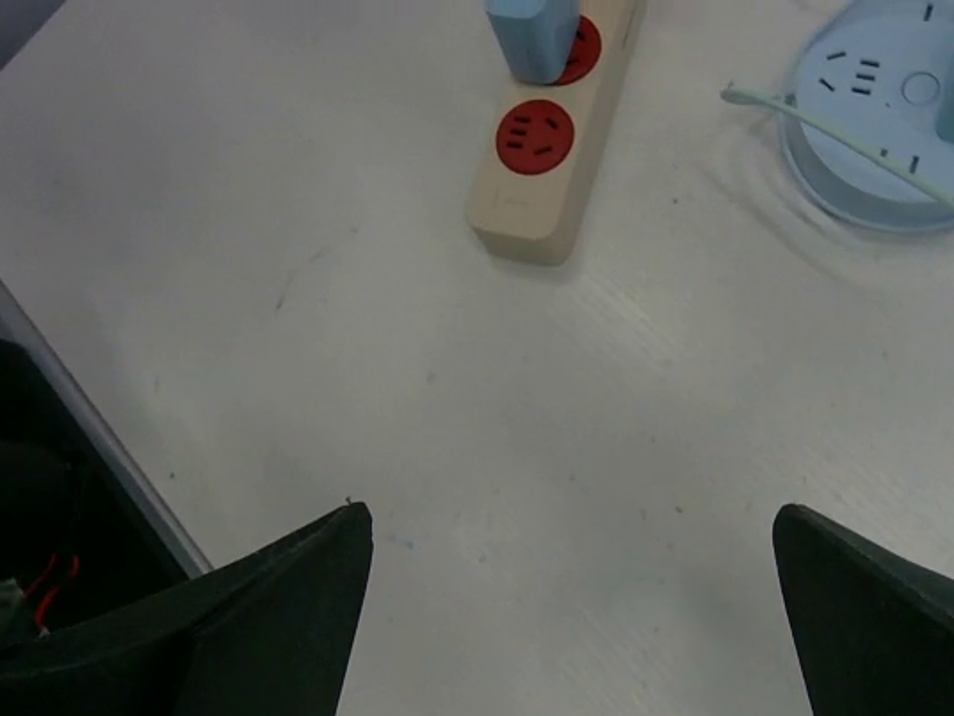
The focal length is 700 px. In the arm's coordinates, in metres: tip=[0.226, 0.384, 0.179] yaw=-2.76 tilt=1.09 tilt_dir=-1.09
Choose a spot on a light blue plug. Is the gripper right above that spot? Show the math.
Light blue plug: at (534, 31)
Where the gripper would land: (650, 555)
Error right in the picture: about -0.034 m
Error up in the picture: about 0.206 m
Picture right, in the arm's axes = (cos(yaw), sin(yaw)) = (cos(-2.76), sin(-2.76)) = (-0.928, -0.372)
Picture up, in the arm's axes = (-sin(yaw), cos(yaw)) = (0.372, -0.928)
Move = error right * picture right + error up * picture up = -0.034 * (-0.928, -0.372) + 0.206 * (0.372, -0.928) = (0.108, -0.179) m
Target = tip + move = (0.226, 0.384) + (0.108, -0.179) = (0.334, 0.205) m
Length of the move = sqrt(0.108^2 + (-0.179)^2) = 0.209 m
Lined up (within 0.02 m)? 0.209 >= 0.02, so no
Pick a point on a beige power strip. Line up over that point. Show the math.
Beige power strip: at (525, 218)
Where the gripper would land: (650, 555)
Error right in the picture: about -0.047 m
Error up in the picture: about 0.146 m
Picture right, in the arm's axes = (cos(yaw), sin(yaw)) = (cos(-2.76), sin(-2.76)) = (-0.928, -0.372)
Picture up, in the arm's axes = (-sin(yaw), cos(yaw)) = (0.372, -0.928)
Move = error right * picture right + error up * picture up = -0.047 * (-0.928, -0.372) + 0.146 * (0.372, -0.928) = (0.098, -0.118) m
Target = tip + move = (0.226, 0.384) + (0.098, -0.118) = (0.324, 0.266) m
Length of the move = sqrt(0.098^2 + (-0.118)^2) = 0.153 m
Lined up already (within 0.02 m)? 0.153 >= 0.02, so no
